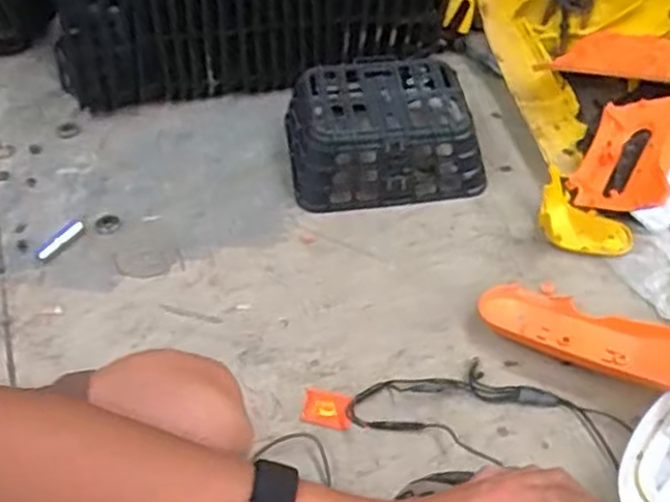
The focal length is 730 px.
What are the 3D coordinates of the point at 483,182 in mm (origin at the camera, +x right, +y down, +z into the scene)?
(246, -112, 1186)

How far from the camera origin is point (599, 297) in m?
1.028

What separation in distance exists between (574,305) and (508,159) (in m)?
0.388

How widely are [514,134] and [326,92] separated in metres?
0.349

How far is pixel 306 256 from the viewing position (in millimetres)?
1102

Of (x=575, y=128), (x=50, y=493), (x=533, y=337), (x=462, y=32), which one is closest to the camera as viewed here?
(x=50, y=493)

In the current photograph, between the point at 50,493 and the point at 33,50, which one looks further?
the point at 33,50

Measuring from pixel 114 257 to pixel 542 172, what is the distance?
0.721 meters

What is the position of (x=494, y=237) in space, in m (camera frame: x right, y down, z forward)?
(0.251, -0.021, 1.115)

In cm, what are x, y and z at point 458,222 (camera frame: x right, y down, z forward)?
(19.9, -4.6, 114.6)

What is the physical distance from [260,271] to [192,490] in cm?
73.0

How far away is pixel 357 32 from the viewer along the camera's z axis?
4.308 ft

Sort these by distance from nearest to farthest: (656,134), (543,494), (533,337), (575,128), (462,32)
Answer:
1. (543,494)
2. (533,337)
3. (656,134)
4. (575,128)
5. (462,32)

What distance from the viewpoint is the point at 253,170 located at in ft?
4.040

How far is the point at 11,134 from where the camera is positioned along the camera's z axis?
1316 millimetres

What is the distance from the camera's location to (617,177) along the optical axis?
1154 mm

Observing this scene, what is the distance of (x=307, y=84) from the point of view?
123.1cm

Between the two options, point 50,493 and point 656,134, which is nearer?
point 50,493

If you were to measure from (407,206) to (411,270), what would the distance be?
138mm

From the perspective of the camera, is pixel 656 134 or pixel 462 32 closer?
pixel 656 134

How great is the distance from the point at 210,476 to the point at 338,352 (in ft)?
1.986

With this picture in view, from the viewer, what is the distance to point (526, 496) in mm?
395

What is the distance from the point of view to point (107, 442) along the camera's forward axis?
0.355m
